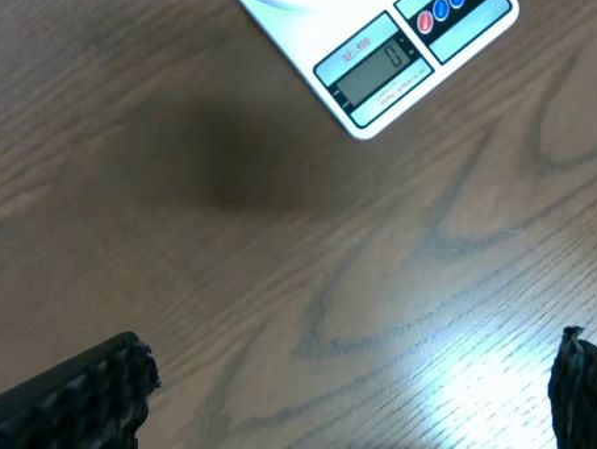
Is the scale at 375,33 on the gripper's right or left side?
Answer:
Right, that's it.
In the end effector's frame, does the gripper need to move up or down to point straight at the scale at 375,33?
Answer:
It's up.
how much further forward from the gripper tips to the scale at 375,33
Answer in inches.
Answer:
Something like 9.8 inches.
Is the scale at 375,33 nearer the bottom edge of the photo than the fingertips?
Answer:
No.
